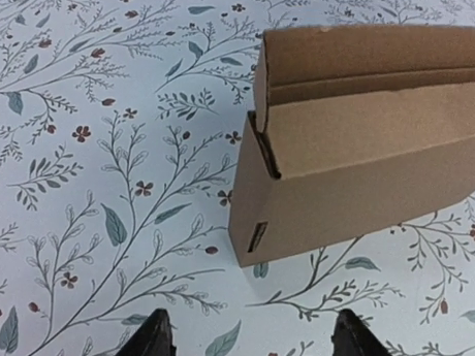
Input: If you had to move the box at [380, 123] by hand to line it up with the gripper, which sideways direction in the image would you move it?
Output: left
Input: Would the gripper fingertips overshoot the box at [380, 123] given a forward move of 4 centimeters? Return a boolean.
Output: false
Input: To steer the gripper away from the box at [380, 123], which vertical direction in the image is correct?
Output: down
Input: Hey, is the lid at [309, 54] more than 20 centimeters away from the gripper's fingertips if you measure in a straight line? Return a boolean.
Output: false
